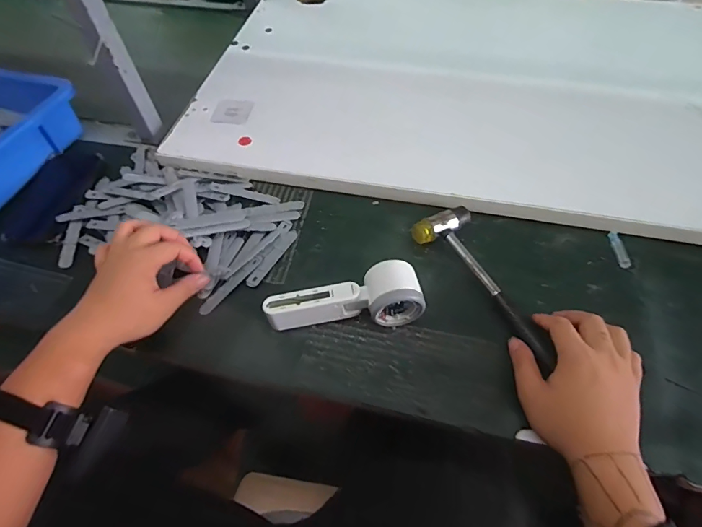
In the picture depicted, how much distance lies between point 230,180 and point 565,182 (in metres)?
0.517

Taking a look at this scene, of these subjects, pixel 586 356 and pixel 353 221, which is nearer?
pixel 586 356

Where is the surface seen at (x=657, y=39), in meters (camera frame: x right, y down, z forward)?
(0.558, -0.408, 0.767)

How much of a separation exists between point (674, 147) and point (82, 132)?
931mm

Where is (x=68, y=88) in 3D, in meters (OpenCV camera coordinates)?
(-0.426, -0.264, 0.634)

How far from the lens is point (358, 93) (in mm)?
753

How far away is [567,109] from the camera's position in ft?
2.357

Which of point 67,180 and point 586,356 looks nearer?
point 586,356

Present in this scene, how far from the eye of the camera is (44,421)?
0.362m

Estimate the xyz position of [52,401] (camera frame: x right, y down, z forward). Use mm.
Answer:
(-263, 122, 371)

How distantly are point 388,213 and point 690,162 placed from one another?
0.457m

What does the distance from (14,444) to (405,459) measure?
376 millimetres

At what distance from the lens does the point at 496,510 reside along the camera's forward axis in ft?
1.508

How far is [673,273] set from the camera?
1.660ft

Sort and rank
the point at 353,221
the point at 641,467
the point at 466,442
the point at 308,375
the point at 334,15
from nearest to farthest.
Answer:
the point at 641,467 < the point at 308,375 < the point at 466,442 < the point at 353,221 < the point at 334,15

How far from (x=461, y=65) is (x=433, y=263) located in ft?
1.522

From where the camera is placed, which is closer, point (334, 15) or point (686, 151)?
point (686, 151)

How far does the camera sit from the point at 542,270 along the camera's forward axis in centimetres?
51.5

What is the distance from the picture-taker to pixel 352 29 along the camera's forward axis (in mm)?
814

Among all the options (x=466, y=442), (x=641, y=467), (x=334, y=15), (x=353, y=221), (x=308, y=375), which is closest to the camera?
(x=641, y=467)

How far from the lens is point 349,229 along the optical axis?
0.530m

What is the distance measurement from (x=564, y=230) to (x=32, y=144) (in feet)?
2.441

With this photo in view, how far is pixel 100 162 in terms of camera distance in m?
0.633
